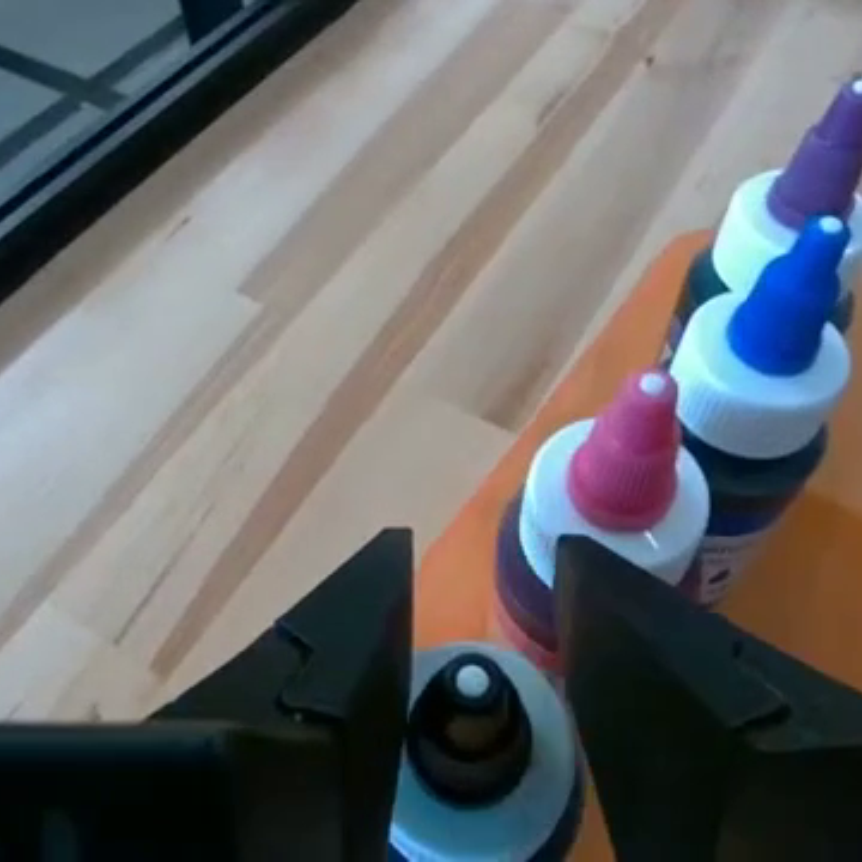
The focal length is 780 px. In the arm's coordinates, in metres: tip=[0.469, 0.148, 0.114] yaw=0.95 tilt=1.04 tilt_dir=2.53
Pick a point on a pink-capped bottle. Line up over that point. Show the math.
Pink-capped bottle: at (614, 513)
Going straight down, the gripper lands at: (476, 778)
Error right in the image ~ 0.016 m
Error up in the image ~ 0.004 m
Image right, in the arm's axes = (cos(yaw), sin(yaw)) = (cos(0.95), sin(0.95)) = (0.582, 0.813)
Image up, in the arm's axes = (-sin(yaw), cos(yaw)) = (-0.813, 0.582)
Move = error right * image right + error up * image up = 0.016 * (0.582, 0.813) + 0.004 * (-0.813, 0.582) = (0.006, 0.015) m
Goal = tip + move = (0.469, 0.148) + (0.006, 0.015) = (0.475, 0.163) m
Length of the move = sqrt(0.006**2 + 0.015**2) = 0.016 m
Lined up before moving (within 0.02 m)? 0.016 < 0.02, so yes
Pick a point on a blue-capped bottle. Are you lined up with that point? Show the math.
Blue-capped bottle: at (769, 386)
Going straight down, the gripper lands at: (476, 778)
Error right in the image ~ 0.044 m
Error up in the image ~ 0.029 m
Image right, in the arm's axes = (cos(yaw), sin(yaw)) = (cos(0.95), sin(0.95)) = (0.582, 0.813)
Image up, in the arm's axes = (-sin(yaw), cos(yaw)) = (-0.813, 0.582)
Move = error right * image right + error up * image up = 0.044 * (0.582, 0.813) + 0.029 * (-0.813, 0.582) = (0.002, 0.053) m
Goal = tip + move = (0.469, 0.148) + (0.002, 0.053) = (0.471, 0.201) m
Length of the move = sqrt(0.002**2 + 0.053**2) = 0.053 m
Lined up (within 0.02 m)? 0.053 >= 0.02, so no
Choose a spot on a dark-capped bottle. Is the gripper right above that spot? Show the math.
Dark-capped bottle: at (475, 729)
Going straight down, the gripper lands at: (476, 778)
Error right in the image ~ -0.004 m
Error up in the image ~ -0.025 m, after correcting for the viewing angle (in raw pixels, the point is above the landing spot)
Image right, in the arm's axes = (cos(yaw), sin(yaw)) = (cos(0.95), sin(0.95)) = (0.582, 0.813)
Image up, in the arm's axes = (-sin(yaw), cos(yaw)) = (-0.813, 0.582)
Move = error right * image right + error up * image up = -0.004 * (0.582, 0.813) + (-0.025) * (-0.813, 0.582) = (0.018, -0.018) m
Goal = tip + move = (0.469, 0.148) + (0.018, -0.018) = (0.487, 0.130) m
Length of the move = sqrt(0.018**2 + (-0.018)**2) = 0.025 m
Lined up (within 0.02 m)? 0.025 >= 0.02, so no
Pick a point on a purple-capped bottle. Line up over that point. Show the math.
Purple-capped bottle: at (827, 168)
Going straight down, the gripper lands at: (476, 778)
Error right in the image ~ 0.061 m
Error up in the image ~ 0.068 m
Image right, in the arm's axes = (cos(yaw), sin(yaw)) = (cos(0.95), sin(0.95)) = (0.582, 0.813)
Image up, in the arm's axes = (-sin(yaw), cos(yaw)) = (-0.813, 0.582)
Move = error right * image right + error up * image up = 0.061 * (0.582, 0.813) + 0.068 * (-0.813, 0.582) = (-0.020, 0.089) m
Goal = tip + move = (0.469, 0.148) + (-0.020, 0.089) = (0.449, 0.237) m
Length of the move = sqrt((-0.020)**2 + 0.089**2) = 0.091 m
Lined up before moving (within 0.02 m)? 0.091 >= 0.02, so no
